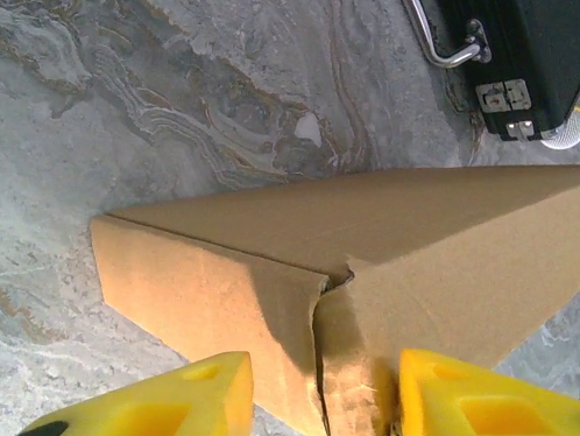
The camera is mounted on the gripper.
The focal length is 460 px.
Pixel x=460, y=61 sits 0.332 m from the camera.
When pixel x=134, y=157 and pixel x=535, y=289 are compared by camera distance, the farther is pixel x=134, y=157.
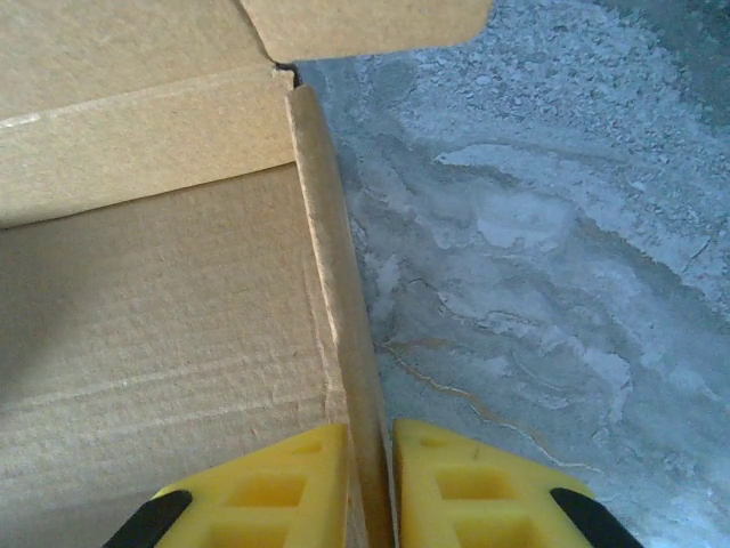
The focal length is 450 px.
Pixel x=546, y=384 sits 0.113 m from the camera.
When pixel x=315, y=514 and pixel x=147, y=411 are compared by camera distance, the farther is pixel x=147, y=411.
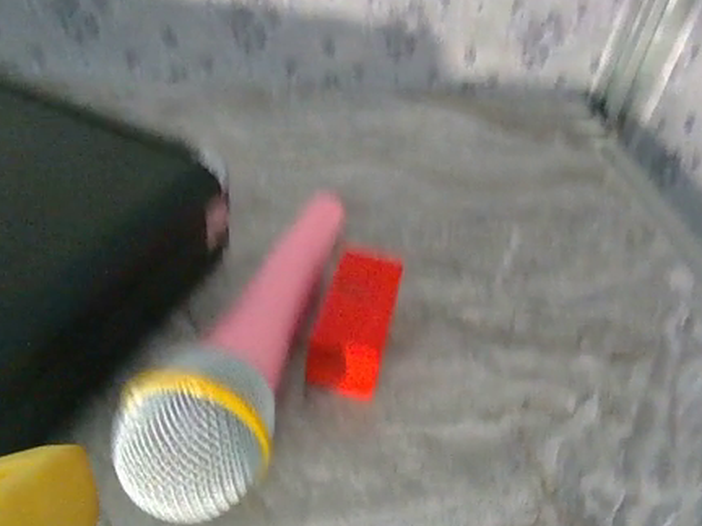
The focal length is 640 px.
Pixel x=26, y=499 sits 0.084 m from the camera.
When pixel x=580, y=276 and pixel x=251, y=17 are compared by camera distance, the farther is pixel x=251, y=17.
